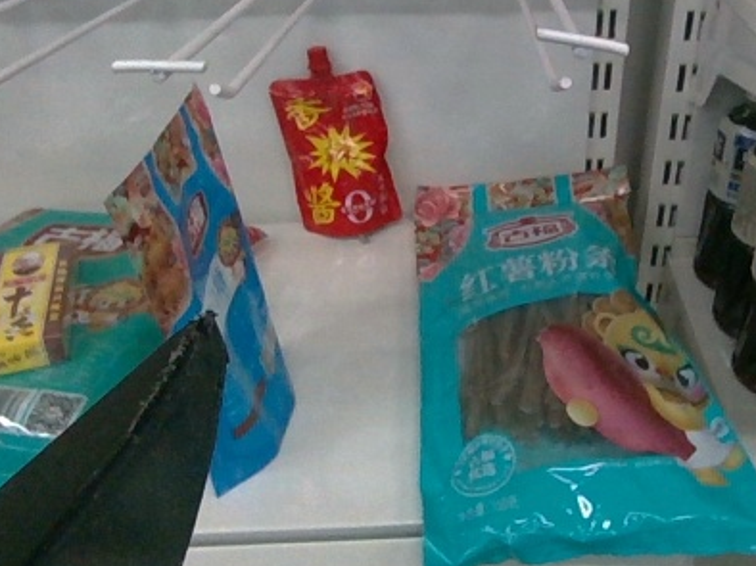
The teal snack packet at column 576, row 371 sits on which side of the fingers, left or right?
right
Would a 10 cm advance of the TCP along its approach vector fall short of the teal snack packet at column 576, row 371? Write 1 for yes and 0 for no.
1
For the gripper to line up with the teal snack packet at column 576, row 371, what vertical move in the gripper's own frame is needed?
down: 29 cm
